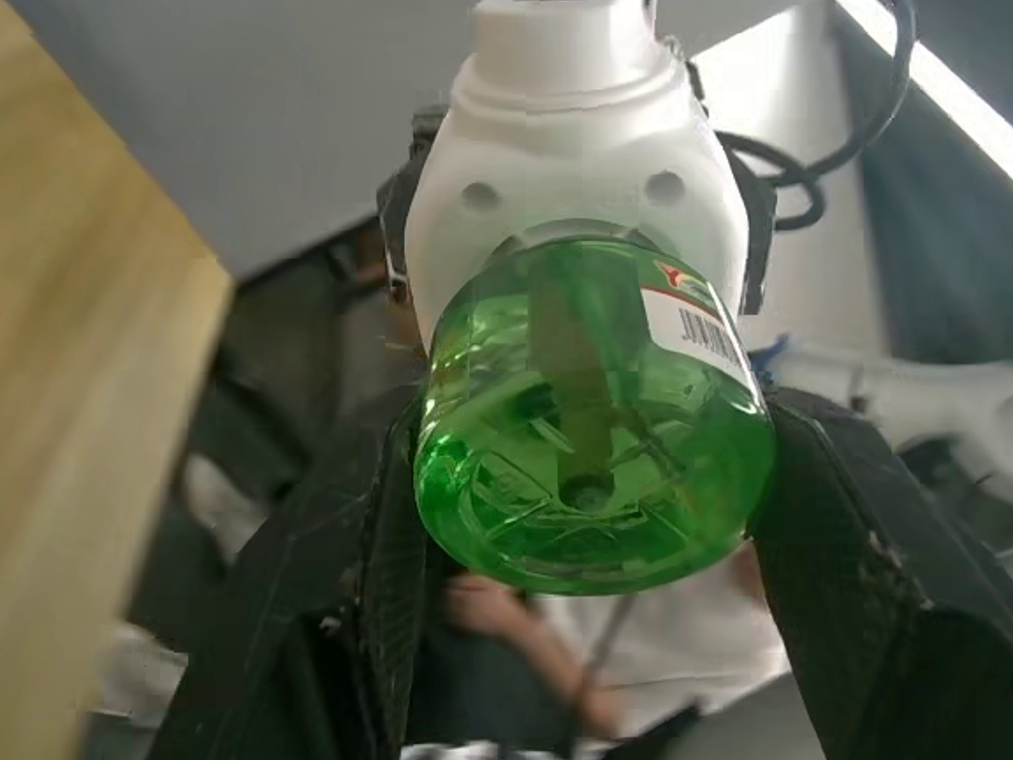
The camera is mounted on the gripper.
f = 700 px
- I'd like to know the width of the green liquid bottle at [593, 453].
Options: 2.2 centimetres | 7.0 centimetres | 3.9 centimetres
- 3.9 centimetres
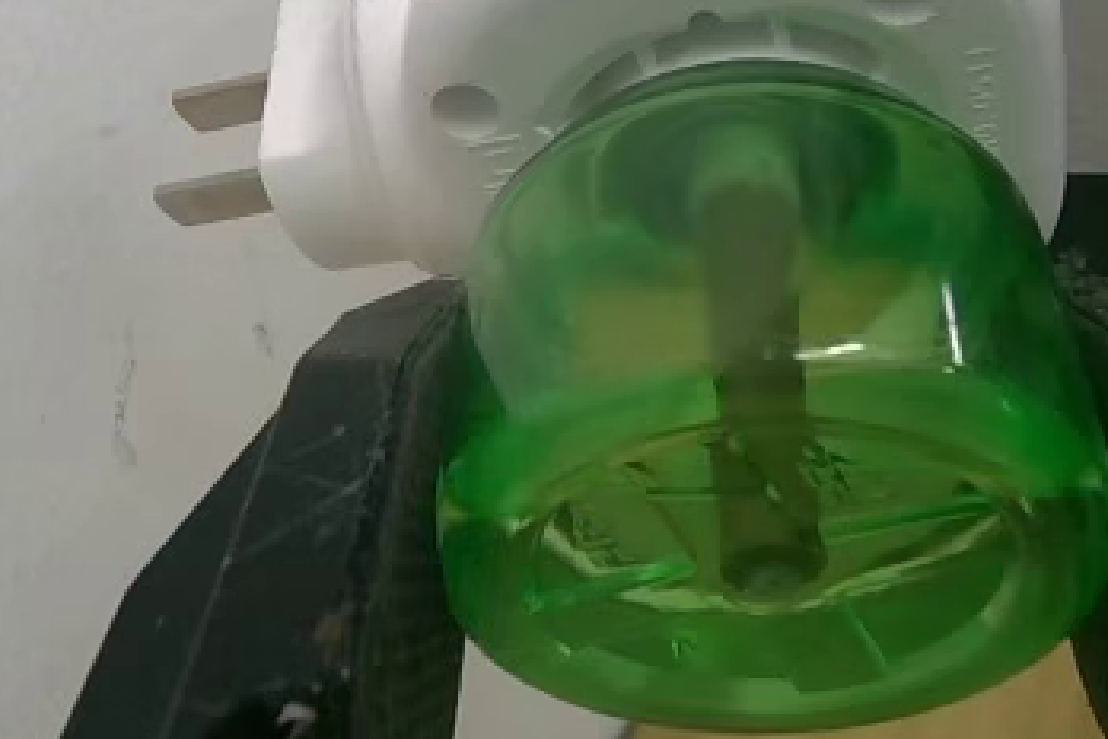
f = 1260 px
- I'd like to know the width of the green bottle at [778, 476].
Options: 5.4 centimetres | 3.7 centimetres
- 3.7 centimetres
